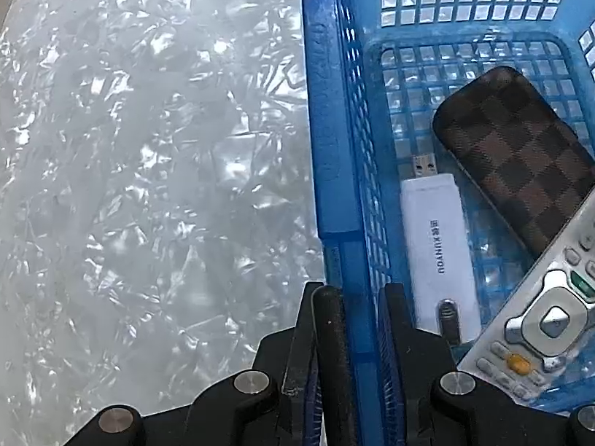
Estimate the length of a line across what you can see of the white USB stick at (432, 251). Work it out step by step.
Physical span ≈ 2.9 cm
Endpoints: (408, 255), (469, 247)
Span in pixels = sqrt((469 - 408)^2 + (255 - 247)^2) = 62 px
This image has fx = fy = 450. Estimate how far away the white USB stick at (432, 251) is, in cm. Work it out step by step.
Distance = focal length * physical span / span in pixels = 450 * 2.9 / 62 = 21.0 cm
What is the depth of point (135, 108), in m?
0.25
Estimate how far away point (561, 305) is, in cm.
17.5
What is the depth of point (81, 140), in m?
0.24
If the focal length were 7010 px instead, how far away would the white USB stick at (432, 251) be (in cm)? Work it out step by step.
Distance = focal length * physical span / span in pixels = 7010 * 2.9 / 62 = 327.9 cm
